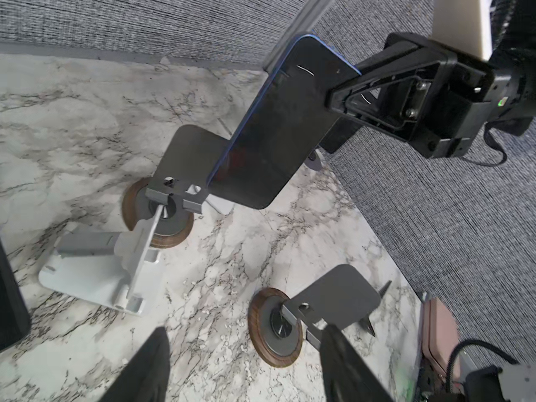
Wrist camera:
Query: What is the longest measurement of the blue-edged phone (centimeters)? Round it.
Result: 16
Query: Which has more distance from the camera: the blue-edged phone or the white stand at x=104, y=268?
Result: white stand
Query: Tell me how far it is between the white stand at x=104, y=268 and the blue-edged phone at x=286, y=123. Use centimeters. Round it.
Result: 23
